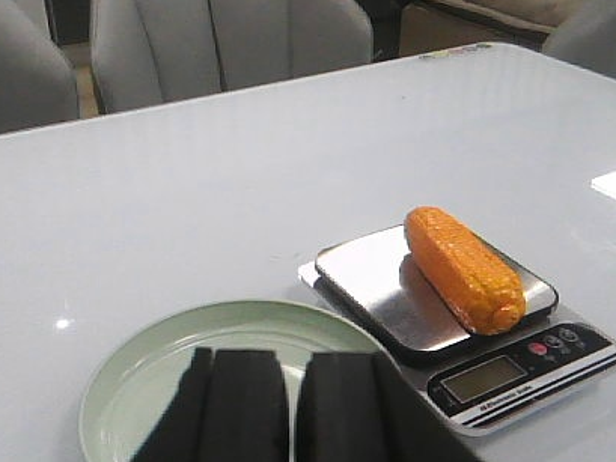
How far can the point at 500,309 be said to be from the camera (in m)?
0.468

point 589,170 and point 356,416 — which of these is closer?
point 356,416

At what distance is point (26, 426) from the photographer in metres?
0.463

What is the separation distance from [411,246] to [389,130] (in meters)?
0.349

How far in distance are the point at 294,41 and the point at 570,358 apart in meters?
0.910

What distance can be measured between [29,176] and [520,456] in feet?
1.835

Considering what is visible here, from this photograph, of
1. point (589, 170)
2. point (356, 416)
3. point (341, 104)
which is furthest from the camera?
point (341, 104)

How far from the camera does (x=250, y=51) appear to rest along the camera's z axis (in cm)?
128.1

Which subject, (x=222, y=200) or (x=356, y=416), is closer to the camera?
(x=356, y=416)

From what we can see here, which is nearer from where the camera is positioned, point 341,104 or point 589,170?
point 589,170

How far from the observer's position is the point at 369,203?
720mm

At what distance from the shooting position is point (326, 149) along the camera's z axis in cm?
82.9

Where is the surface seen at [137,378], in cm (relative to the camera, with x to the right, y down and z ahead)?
(-11.1, 9.6, 48.0)

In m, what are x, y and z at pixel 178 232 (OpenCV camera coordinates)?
(-0.118, 0.001, 0.671)

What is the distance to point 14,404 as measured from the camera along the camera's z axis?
48.0 centimetres

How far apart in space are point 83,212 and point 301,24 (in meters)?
0.685

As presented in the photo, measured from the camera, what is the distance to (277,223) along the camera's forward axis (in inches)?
26.96

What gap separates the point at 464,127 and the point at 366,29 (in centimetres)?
42.9

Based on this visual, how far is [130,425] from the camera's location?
44.7 centimetres

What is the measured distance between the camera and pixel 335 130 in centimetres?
87.5

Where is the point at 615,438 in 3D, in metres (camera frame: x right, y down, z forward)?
(0.190, 0.128, 0.463)

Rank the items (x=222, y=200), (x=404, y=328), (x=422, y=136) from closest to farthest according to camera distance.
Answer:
(x=404, y=328)
(x=222, y=200)
(x=422, y=136)

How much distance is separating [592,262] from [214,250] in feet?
1.062
